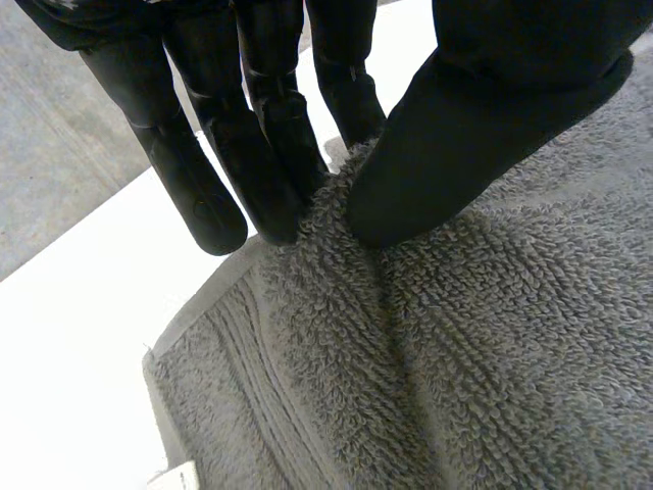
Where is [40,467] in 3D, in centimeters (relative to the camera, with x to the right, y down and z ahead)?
(-21.2, 16.2, 29.4)

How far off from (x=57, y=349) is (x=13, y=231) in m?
0.280

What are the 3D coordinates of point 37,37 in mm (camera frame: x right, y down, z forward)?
(-393, -286, 538)

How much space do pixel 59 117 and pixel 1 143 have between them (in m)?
0.080

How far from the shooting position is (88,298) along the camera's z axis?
44.0 centimetres

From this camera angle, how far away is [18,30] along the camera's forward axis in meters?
0.525

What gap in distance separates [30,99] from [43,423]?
1.475 feet

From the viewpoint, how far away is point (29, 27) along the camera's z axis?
1.745ft

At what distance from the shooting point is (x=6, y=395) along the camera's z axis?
36.6 cm

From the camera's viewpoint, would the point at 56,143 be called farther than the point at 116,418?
Yes

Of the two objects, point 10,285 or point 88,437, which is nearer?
point 88,437

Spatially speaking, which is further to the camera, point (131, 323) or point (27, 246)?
point (27, 246)

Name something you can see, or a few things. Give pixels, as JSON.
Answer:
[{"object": "towel", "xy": [459, 357]}]

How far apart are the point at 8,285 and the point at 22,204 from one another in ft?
0.378

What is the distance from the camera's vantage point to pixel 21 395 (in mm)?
359

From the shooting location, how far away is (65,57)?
56.4cm

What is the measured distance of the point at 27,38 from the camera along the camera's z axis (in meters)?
0.532

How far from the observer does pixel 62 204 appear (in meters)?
0.599
